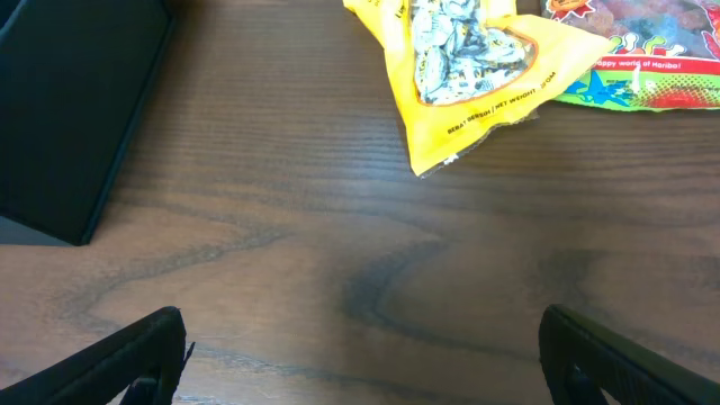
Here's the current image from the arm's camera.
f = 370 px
[request] Sweeping across the picture rightward, which of the yellow packet at <456, 43> or the slim red-and-green packet at <656, 74> gets touched last?
a: the yellow packet
b: the slim red-and-green packet
[reply] b
[request] Would pushing the yellow packet at <456, 43> toward the gripper mean moving it rightward in the camera's view?
a: no
b: yes
[reply] a
[request] Scanning sideways across the image, starting from which edge, right or left, would the slim red-and-green packet at <656, 74> turn up sooner?
a: left
b: right
[reply] b
